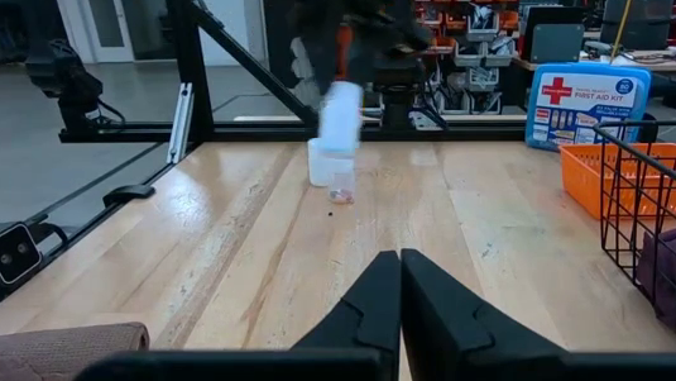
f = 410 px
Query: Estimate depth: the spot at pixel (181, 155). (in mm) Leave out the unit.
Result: 686
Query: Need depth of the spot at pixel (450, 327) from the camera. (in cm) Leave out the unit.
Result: 6.3
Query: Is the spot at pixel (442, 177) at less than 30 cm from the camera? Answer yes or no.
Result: no
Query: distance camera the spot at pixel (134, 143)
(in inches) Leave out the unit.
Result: 32.7
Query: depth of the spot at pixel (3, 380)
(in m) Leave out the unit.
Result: 0.268
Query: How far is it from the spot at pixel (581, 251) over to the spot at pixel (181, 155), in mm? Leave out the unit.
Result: 589
